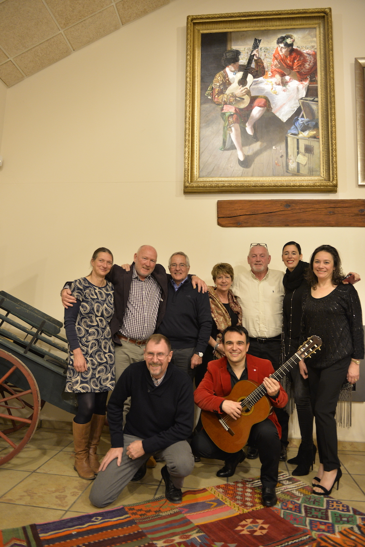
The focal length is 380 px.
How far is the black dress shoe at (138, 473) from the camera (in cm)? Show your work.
Edges: (146, 462), (131, 481)
Actual size across the line of sight ≈ 16.2 cm
Size in the image = √((146 − 131)² + (481 − 462)²) = 24 px
Depth = focal length × actual size ÷ size in the image = 380 × 16.2 ÷ 24 = 256.5 cm
